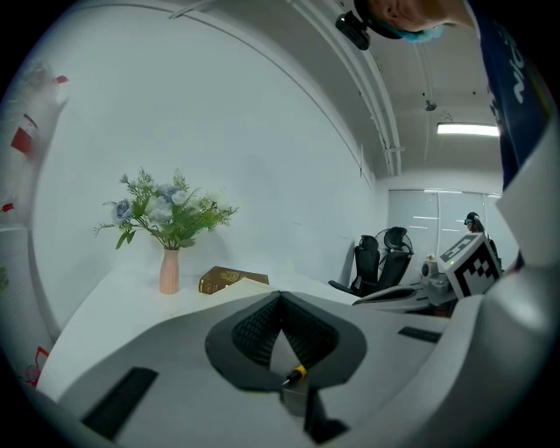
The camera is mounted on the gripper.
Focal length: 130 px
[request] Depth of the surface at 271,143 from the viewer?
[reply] 66.2 cm.
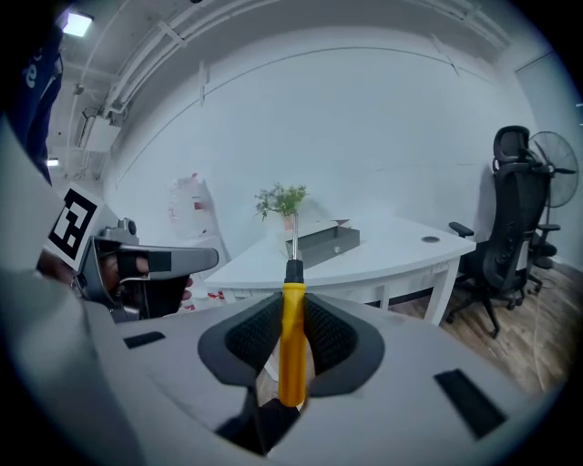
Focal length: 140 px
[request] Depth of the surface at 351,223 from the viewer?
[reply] 83.7 cm.
